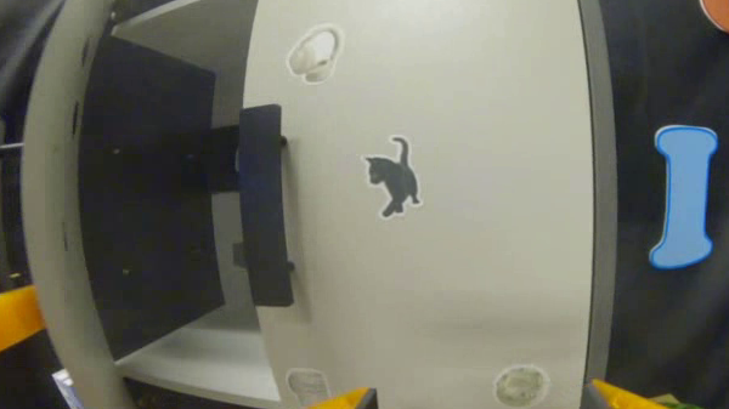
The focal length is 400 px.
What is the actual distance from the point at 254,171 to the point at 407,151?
0.335 ft

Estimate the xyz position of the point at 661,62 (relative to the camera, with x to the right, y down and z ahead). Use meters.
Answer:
(0.506, -0.314, 0.505)

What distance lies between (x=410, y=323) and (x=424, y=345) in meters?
0.022

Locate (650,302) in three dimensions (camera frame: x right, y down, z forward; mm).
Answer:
(513, 204, 545)

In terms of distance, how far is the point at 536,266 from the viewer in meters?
0.238

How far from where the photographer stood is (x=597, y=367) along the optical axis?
0.745 feet

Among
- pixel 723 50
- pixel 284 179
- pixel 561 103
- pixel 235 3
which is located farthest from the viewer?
pixel 723 50

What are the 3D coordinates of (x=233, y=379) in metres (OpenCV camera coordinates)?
(-0.149, 0.196, 0.352)

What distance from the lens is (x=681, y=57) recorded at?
49.2 centimetres

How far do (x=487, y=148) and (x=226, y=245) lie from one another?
495 millimetres

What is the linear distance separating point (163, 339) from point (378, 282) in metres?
0.374

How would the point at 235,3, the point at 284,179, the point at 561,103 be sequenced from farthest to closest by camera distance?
1. the point at 235,3
2. the point at 284,179
3. the point at 561,103

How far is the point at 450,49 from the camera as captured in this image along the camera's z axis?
0.245 m

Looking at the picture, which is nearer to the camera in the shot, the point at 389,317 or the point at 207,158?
the point at 389,317

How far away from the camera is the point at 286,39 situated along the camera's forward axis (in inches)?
10.81

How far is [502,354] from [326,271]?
146mm

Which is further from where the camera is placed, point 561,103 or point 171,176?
point 171,176

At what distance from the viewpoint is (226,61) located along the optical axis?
565 millimetres

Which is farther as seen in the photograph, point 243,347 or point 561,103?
point 243,347

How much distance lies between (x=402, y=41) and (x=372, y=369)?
27.4 cm

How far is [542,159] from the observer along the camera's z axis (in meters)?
0.233

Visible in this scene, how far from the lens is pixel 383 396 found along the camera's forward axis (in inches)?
10.85

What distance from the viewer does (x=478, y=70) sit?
0.241 metres
